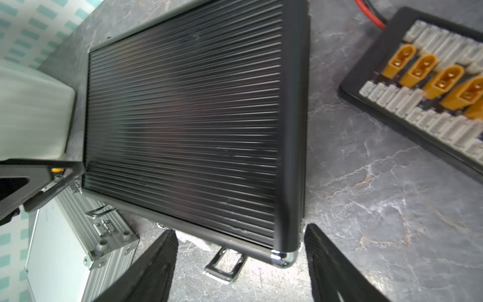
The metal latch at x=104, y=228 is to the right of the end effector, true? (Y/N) N.
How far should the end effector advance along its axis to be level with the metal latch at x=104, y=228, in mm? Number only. 120
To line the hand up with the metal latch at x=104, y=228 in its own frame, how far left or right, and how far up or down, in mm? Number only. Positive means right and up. (-211, -138)
